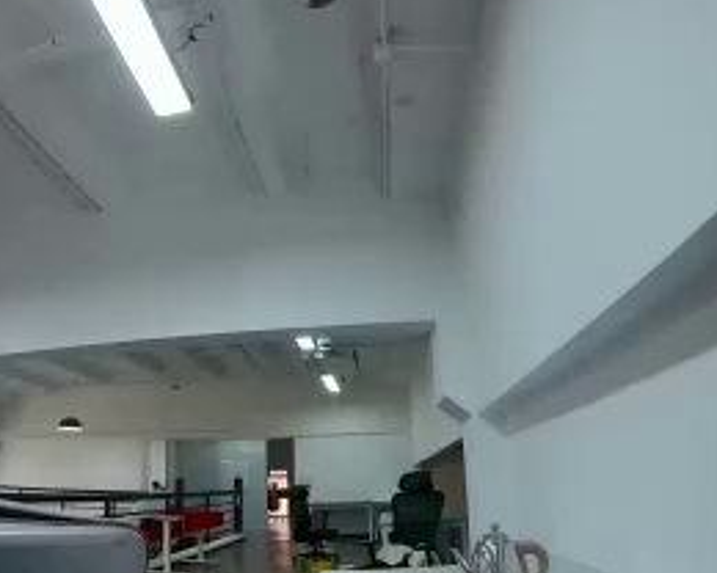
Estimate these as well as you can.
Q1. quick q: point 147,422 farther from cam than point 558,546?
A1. Yes.

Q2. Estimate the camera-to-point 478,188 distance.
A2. 212 cm.

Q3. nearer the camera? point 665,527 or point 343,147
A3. Point 665,527.

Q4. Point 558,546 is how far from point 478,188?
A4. 173 cm.

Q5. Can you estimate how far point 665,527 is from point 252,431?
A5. 482 cm.

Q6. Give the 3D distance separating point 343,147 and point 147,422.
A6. 438 cm.

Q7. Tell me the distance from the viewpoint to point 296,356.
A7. 512 cm.

